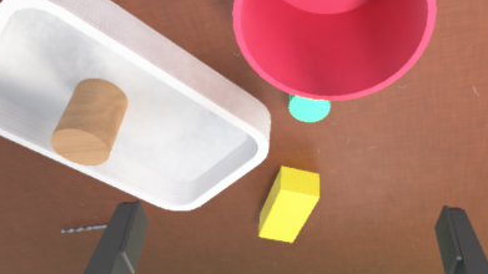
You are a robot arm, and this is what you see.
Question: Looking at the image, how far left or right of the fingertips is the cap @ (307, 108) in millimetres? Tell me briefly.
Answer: Roughly 7 mm right for the cap @ (307, 108).

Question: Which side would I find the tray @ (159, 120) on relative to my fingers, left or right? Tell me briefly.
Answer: Left, judging by the image.

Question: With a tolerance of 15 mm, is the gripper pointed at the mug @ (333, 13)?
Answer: No.

